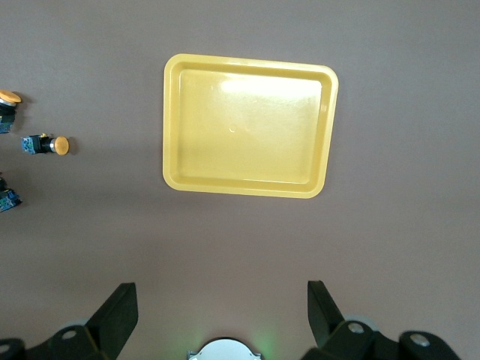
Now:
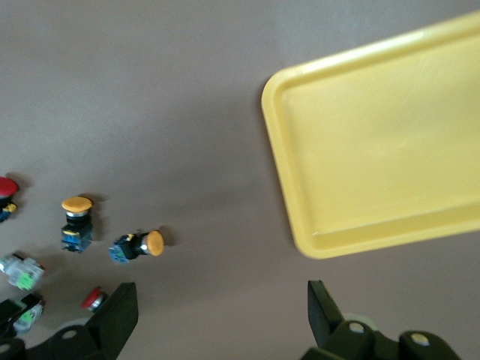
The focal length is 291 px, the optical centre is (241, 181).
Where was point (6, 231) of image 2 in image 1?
out of view
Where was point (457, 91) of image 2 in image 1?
[284, 107]
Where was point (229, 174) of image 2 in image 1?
[132, 113]
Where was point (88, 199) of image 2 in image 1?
[19, 96]
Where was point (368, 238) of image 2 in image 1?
[211, 185]
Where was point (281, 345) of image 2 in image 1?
[134, 260]
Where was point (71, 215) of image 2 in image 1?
[2, 102]
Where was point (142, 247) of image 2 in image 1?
[50, 145]
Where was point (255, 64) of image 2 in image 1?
[169, 45]
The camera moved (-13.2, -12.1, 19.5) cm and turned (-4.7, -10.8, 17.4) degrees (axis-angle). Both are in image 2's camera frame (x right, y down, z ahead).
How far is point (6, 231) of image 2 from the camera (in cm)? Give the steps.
Same point in image 1: out of view, so can't triangulate
Depth ≈ 48.0 cm
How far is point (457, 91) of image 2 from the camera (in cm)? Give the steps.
Same point in image 1: (284, 107)
Lens distortion: small
Without the rotation = (284, 107) rotated by (4.7, 10.8, -17.4) degrees = (313, 59)
Shift in x = 313 - 457 = -144 px
Pixels from centre = 313 - 241 = 72 px
Depth = (focal length * move right - pixels from centre * move ahead) / shift = (291 * (-13.2) - 72 * 19.5) / (-144) = (-3841.2 - 1404) / (-144) = -5245.2 / (-144) = 36.4 cm
